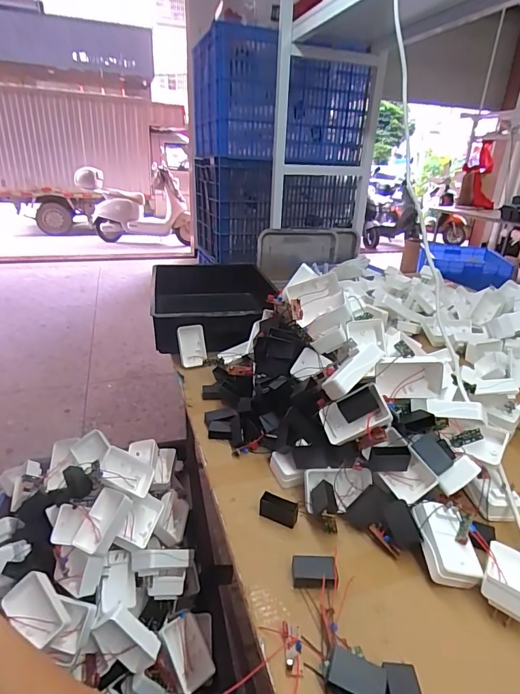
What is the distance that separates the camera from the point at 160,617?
0.63m

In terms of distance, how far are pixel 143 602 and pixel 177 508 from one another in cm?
16.1

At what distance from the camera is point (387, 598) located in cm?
44.5

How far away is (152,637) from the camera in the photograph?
57.6cm

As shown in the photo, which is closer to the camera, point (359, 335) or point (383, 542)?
point (383, 542)

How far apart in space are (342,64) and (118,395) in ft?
5.91

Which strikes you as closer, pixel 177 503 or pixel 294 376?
pixel 294 376

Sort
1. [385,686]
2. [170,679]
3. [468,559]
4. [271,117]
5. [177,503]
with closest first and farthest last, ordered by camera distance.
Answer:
[385,686]
[468,559]
[170,679]
[177,503]
[271,117]

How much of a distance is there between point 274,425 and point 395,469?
0.19 m

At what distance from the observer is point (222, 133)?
58.65 inches

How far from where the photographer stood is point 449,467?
524mm

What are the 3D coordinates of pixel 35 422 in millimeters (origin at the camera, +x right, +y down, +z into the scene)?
(-1141, 383, 2060)

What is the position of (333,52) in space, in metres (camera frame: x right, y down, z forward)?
(0.237, -0.948, 1.310)

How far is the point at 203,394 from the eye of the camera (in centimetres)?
78.8

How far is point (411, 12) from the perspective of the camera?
99.7cm

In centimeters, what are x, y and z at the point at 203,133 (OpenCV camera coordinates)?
(-23.4, -87.8, 167.0)

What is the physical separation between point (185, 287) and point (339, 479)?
0.97 m

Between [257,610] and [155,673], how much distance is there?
0.26 m

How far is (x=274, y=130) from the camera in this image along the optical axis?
155.7cm

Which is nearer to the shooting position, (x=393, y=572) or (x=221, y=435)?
(x=393, y=572)

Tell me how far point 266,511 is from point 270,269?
4.107ft

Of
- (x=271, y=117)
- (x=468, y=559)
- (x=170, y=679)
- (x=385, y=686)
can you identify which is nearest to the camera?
(x=385, y=686)

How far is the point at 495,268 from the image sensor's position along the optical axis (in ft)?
8.29
